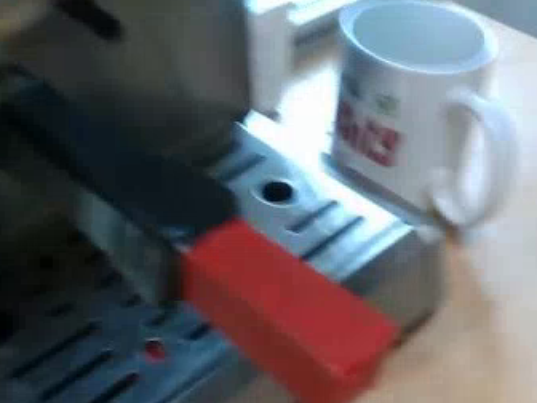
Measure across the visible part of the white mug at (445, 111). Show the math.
Actual span ~ 9.1 cm
Endpoints: (338, 105), (509, 116)
Span in the image = sqrt((509 - 338)**2 + (116 - 105)**2) = 171 px
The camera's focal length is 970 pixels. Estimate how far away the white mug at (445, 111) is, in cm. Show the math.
Depth = focal length * actual span / span in the image = 970 * 9.1 / 171 = 51.6 cm
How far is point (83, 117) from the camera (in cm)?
24.0
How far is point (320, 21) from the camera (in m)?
0.68
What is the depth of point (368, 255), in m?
0.43
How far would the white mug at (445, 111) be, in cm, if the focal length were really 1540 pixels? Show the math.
Depth = focal length * actual span / span in the image = 1540 * 9.1 / 171 = 82.0 cm
